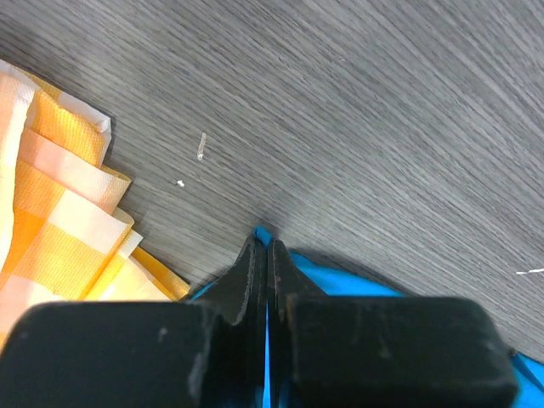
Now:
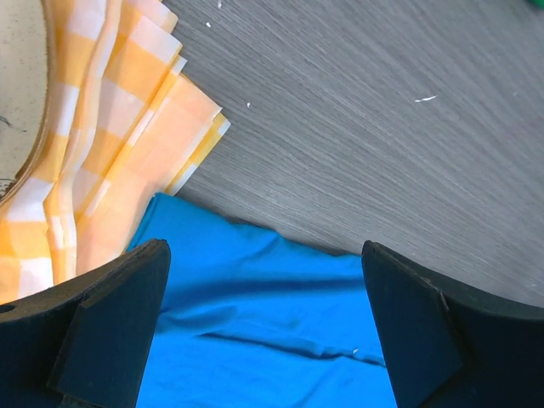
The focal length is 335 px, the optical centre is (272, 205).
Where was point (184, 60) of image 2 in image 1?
[140, 237]
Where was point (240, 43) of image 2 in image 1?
[231, 206]
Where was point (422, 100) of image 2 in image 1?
[528, 272]
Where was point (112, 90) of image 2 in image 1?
[25, 288]
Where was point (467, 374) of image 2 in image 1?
on the gripper
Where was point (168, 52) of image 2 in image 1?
[110, 238]
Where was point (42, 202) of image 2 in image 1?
out of view
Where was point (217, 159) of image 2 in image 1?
hidden
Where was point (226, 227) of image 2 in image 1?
out of view
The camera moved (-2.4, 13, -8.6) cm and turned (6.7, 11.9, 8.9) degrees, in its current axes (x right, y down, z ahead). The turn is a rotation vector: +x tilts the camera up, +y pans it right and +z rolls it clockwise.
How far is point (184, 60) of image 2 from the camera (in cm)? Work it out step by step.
In image 1: (140, 237)
Lens distortion: small
Corrected for the turn = (140, 237) rotated by (-6.7, -11.9, -8.9) degrees = (58, 312)
Parallax in y = 312 − 60 = 252 px
Pixels from centre = 312 − 205 = 107 px
Depth = (focal length × move down − pixels from centre × move ahead) / parallax = (335 × 13 − 107 × (-8.6)) / 252 = (4355 − (-920.2)) / 252 = 5275.2 / 252 = 20.9 cm
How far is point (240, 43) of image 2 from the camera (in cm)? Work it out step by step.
In image 1: (231, 206)
Lens distortion: small
Corrected for the turn = (231, 206) rotated by (-6.7, -11.9, -8.9) degrees = (161, 259)
Parallax in y = 259 − 43 = 216 px
Pixels from centre = 259 − 205 = 54 px
Depth = (focal length × move down − pixels from centre × move ahead) / parallax = (335 × 13 − 54 × (-8.6)) / 216 = (4355 − (-464.4)) / 216 = 4819.4 / 216 = 22.3 cm
